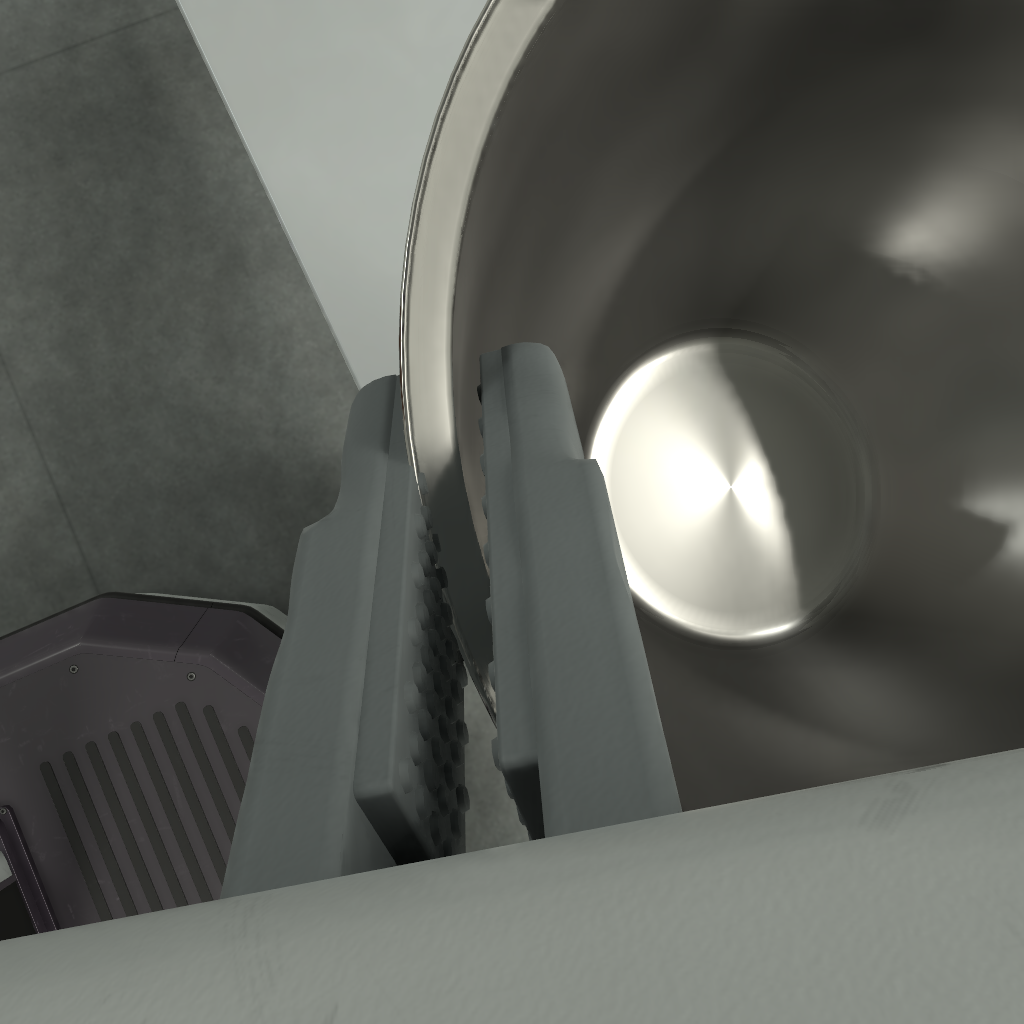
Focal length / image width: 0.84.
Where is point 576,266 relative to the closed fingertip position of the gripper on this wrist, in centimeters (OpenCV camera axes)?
(2.2, -3.4, 6.0)

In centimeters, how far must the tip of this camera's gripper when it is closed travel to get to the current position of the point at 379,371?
20.8

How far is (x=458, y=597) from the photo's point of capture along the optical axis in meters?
0.106

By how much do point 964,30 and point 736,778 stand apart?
166 mm

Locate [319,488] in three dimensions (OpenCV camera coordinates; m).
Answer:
(-0.241, -0.029, 1.086)

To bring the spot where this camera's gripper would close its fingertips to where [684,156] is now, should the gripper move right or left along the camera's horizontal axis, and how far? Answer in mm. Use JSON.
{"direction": "right", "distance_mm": 47}

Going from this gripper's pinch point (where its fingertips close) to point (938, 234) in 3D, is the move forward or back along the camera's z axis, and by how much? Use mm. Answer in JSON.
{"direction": "forward", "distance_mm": 76}

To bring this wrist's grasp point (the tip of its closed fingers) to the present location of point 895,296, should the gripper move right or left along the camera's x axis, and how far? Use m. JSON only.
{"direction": "right", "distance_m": 0.111}

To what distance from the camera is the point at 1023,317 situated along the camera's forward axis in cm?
22.0

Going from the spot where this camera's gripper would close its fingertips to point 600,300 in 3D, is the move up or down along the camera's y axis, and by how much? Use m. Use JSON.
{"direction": "up", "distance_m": 0.029}

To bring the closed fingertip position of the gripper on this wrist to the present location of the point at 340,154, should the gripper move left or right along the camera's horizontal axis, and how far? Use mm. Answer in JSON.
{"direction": "left", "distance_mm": 62}

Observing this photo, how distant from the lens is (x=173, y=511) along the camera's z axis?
1.073m

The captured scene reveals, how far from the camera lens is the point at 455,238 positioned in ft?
0.370

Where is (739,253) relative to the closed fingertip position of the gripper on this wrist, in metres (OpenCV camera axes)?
(0.068, -0.044, 0.085)

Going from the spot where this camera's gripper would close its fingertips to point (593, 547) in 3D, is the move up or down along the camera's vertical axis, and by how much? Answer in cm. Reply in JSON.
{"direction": "down", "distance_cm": 2.8}

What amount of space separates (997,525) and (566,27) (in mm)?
173

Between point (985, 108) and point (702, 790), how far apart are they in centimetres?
16.4

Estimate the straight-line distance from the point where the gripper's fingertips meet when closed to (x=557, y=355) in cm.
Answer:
7.3

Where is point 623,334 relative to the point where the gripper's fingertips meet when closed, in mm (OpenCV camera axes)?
(37, -23, 87)

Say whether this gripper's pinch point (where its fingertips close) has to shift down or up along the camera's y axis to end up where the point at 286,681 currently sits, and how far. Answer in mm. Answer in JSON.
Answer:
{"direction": "down", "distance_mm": 40}
